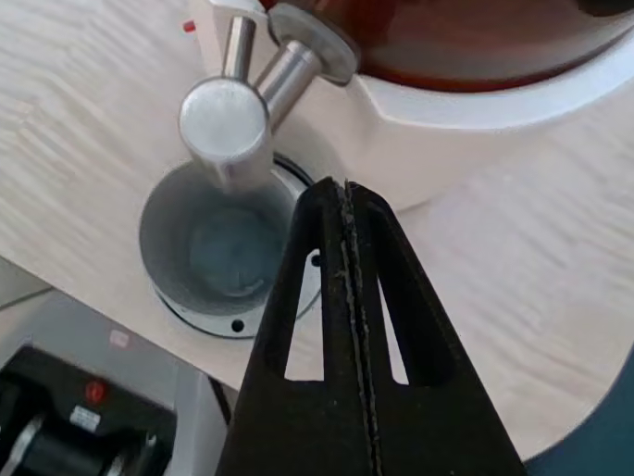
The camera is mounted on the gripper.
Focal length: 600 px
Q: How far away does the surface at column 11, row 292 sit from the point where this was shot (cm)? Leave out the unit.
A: 113.2
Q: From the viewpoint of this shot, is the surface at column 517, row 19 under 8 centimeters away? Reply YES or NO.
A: NO
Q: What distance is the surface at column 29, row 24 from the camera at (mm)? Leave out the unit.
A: 432
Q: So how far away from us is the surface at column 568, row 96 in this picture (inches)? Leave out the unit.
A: 8.2
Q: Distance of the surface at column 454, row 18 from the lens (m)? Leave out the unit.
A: 0.172
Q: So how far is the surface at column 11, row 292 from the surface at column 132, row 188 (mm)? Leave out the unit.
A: 855
